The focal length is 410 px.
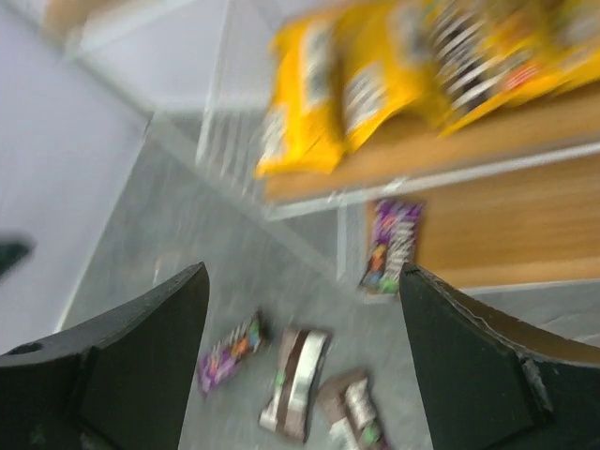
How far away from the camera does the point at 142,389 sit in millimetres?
91

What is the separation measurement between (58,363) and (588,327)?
17.87 inches

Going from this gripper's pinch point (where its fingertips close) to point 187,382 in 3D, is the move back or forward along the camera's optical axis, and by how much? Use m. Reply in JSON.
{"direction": "back", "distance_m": 0.027}

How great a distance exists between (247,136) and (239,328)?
33.5 centimetres

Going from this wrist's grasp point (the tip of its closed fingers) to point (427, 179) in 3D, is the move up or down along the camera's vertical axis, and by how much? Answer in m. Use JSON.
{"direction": "up", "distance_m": 0.045}

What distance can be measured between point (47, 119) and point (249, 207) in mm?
442

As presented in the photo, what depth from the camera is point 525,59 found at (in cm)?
21.3

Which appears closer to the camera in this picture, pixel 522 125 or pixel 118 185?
pixel 522 125

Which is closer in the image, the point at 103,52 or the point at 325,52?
the point at 325,52

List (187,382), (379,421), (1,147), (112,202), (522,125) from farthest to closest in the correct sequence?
(112,202), (1,147), (379,421), (522,125), (187,382)

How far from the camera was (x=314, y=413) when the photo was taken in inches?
18.48

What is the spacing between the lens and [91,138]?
2.735 feet

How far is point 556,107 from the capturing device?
0.220 metres

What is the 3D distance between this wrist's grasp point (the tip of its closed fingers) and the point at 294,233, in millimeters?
434

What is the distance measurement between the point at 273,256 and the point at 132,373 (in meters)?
0.501

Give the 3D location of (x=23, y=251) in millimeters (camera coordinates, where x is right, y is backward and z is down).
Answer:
(-216, -319, 21)

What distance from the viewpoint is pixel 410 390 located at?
1.419 feet

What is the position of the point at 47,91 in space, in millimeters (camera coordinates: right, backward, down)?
(-468, -755, -248)

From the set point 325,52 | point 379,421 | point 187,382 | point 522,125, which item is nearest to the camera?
point 187,382

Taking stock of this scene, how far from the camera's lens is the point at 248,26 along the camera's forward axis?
1.868ft

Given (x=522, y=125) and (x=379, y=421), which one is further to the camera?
(x=379, y=421)

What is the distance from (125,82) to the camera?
0.812 metres

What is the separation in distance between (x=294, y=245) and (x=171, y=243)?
246mm

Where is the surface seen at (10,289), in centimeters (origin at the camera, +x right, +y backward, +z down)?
(-52.5, -73.8, 11.7)

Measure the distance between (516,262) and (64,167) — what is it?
0.797m

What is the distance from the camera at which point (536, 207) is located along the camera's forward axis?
433 mm

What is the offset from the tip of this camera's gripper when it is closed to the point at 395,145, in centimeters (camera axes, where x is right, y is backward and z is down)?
(6.0, -11.1, -6.8)
